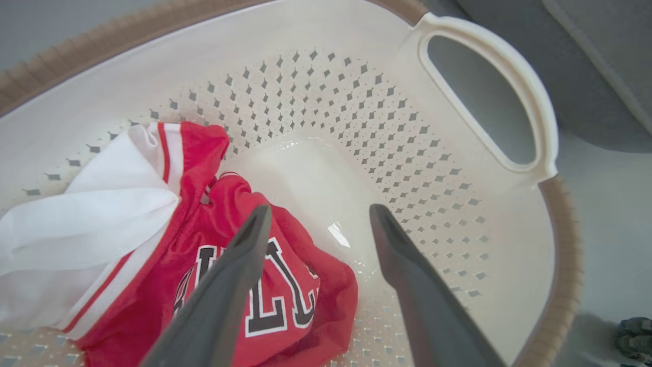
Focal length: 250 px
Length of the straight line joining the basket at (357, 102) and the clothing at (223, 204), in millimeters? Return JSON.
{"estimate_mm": 128}
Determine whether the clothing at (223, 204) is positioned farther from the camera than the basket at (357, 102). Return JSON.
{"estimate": false}
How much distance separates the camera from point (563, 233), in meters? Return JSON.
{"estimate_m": 0.129}
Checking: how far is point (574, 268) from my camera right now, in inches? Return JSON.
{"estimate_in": 4.8}
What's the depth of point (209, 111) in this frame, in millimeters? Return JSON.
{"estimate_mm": 159}
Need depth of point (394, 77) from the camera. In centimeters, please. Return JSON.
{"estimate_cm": 16.6}
